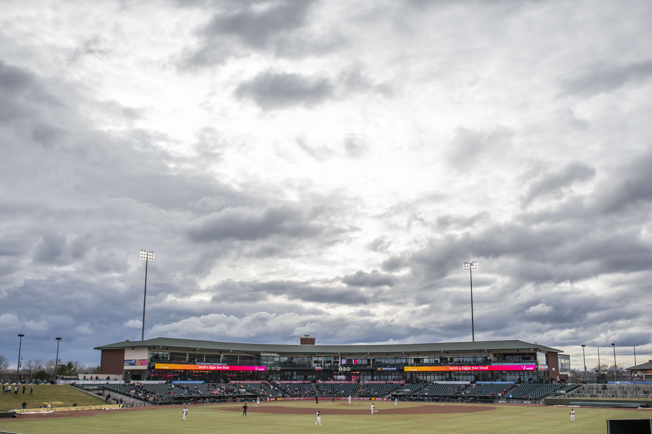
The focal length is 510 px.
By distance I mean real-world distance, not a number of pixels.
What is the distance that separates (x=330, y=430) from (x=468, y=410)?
3807 centimetres

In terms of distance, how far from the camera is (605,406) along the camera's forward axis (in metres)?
75.4

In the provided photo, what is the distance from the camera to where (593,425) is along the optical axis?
49.2 metres

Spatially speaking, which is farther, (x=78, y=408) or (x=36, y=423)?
(x=78, y=408)

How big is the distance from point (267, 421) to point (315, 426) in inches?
381

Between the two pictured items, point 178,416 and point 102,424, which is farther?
point 178,416

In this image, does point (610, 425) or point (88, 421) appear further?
point (88, 421)

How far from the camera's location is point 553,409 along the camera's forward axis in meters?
76.1

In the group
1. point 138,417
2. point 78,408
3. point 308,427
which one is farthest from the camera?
point 78,408

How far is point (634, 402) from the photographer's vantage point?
74.7m

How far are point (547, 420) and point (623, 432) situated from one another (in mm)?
40054

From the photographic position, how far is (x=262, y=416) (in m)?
65.8

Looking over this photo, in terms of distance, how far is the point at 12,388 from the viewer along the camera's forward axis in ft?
253

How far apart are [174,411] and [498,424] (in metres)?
45.2

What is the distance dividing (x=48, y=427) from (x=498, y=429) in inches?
1664

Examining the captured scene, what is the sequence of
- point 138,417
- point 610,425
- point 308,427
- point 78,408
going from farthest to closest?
point 78,408, point 138,417, point 308,427, point 610,425

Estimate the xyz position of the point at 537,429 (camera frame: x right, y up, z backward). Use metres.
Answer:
(19.38, -19.53, -46.69)

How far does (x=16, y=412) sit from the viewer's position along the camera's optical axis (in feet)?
208

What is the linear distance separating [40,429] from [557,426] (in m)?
49.3

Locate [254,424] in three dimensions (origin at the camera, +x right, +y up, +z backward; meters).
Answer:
(-7.69, -22.25, -54.62)

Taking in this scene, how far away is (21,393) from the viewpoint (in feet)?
253

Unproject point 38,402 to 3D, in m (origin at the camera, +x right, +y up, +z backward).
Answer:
(-41.25, -26.66, -73.12)

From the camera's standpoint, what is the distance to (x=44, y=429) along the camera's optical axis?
47.1 m
